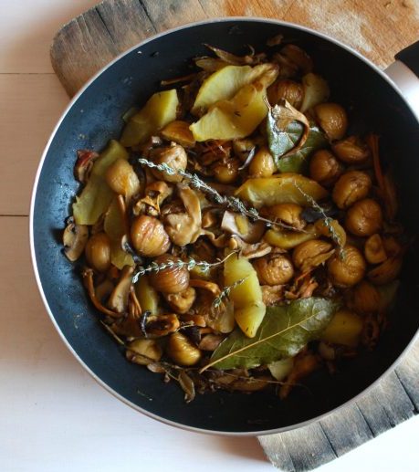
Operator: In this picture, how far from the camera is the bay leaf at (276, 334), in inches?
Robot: 21.5
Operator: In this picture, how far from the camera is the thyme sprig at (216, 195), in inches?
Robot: 21.1
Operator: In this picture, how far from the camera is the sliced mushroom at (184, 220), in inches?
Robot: 21.4
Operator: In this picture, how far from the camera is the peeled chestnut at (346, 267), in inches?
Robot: 21.3
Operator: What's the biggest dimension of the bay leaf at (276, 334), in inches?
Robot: 3.5
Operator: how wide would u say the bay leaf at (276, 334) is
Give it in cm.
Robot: 3.2
